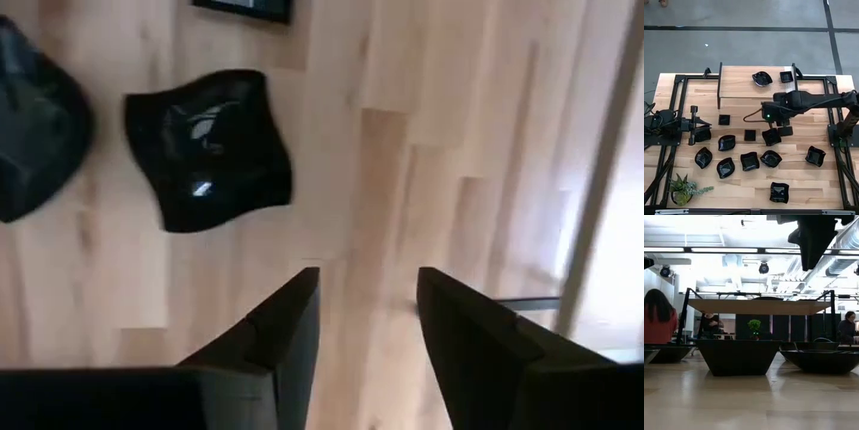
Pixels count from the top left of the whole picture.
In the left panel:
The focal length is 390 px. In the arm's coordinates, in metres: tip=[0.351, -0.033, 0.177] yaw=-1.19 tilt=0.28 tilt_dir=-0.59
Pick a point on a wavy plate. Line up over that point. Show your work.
Wavy plate: pixel (212, 142)
Where the gripper would land: (292, 191)
Error right in the picture ≈ -0.052 m
Error up in the picture ≈ 0.036 m
Picture right, in the arm's axes = (cos(yaw), sin(yaw)) = (cos(-1.19), sin(-1.19)) = (0.372, -0.928)
Picture up, in the arm's axes = (-sin(yaw), cos(yaw)) = (0.928, 0.372)
Move = error right · picture right + error up · picture up = -0.052 · (0.372, -0.928) + 0.036 · (0.928, 0.372) = (0.014, 0.062) m
Target = tip + move = (0.351, -0.033) + (0.014, 0.062) = (0.365, 0.029) m
Length of the move = √(0.014² + 0.062²) = 0.064 m
Lined up already (within 0.02 m)? 0.064 ≥ 0.02, so no
